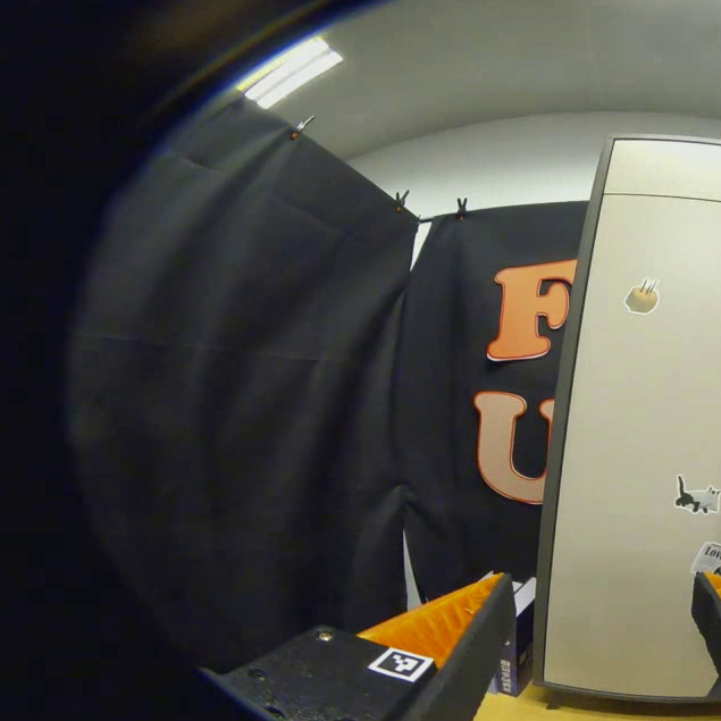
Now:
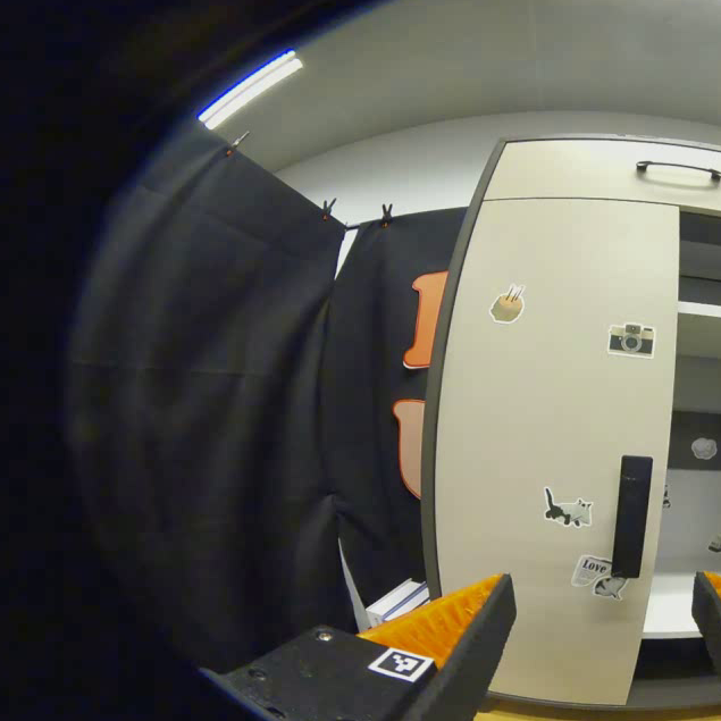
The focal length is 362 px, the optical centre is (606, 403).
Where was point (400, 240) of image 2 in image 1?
[478, 233]
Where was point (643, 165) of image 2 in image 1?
out of view
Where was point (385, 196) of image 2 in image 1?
[458, 191]
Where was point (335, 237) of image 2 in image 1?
[409, 229]
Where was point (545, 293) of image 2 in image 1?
[679, 287]
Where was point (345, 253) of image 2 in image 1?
[420, 245]
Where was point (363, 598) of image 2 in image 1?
[422, 593]
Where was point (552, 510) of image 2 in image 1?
[682, 497]
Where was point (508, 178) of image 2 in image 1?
[626, 176]
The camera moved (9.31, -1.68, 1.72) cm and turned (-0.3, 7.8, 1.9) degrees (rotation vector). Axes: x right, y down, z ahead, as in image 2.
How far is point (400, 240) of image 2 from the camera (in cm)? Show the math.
Same point in image 1: (478, 233)
Lens distortion: too large to triangulate
Depth by eye ≈ 90.7 cm
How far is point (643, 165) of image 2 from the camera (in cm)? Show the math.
Same point in image 1: out of view, so can't triangulate
Depth by eye ≈ 39.5 cm
